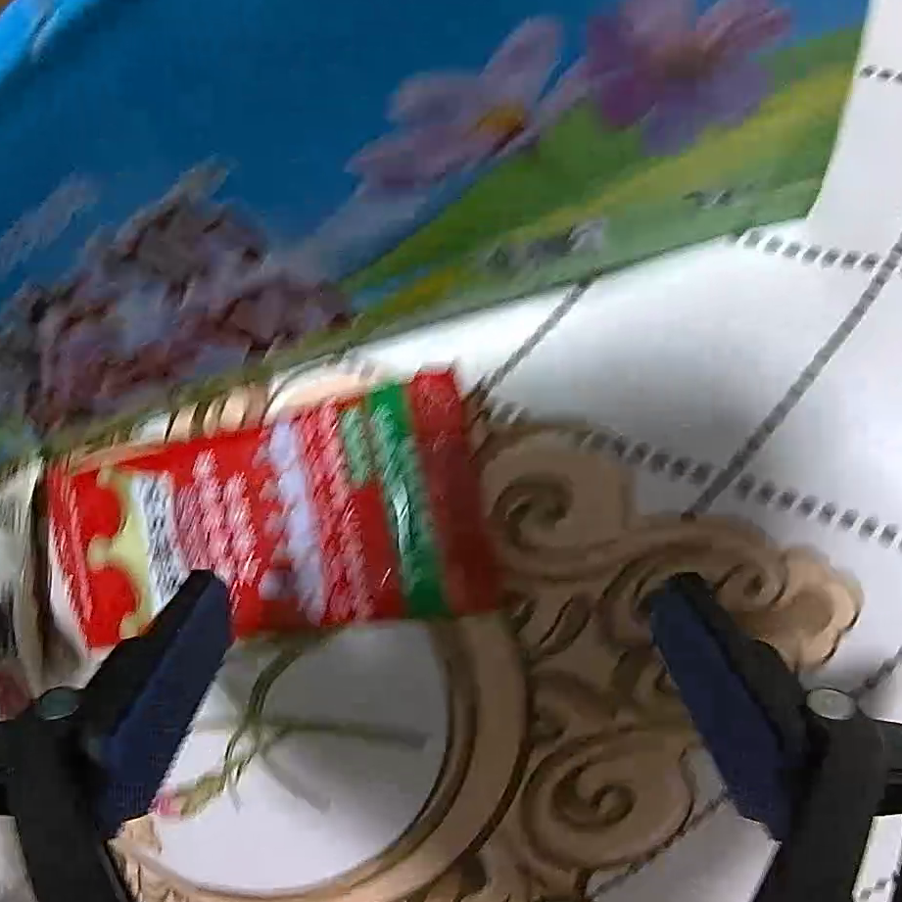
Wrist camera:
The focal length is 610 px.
The small red packet has a width of 2.0 inches.
Looking through the camera, the small red packet is about 5.5 inches away.
